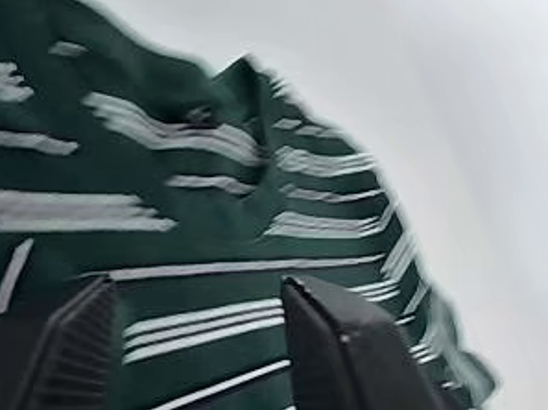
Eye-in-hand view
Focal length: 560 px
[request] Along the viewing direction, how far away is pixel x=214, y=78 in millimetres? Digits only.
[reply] 271
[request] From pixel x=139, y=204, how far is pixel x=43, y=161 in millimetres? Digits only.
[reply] 37
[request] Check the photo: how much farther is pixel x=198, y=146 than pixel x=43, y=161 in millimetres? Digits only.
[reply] 78
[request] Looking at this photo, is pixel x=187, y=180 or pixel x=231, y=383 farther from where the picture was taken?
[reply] pixel x=187, y=180
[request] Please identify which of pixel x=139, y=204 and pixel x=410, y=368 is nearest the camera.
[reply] pixel x=410, y=368
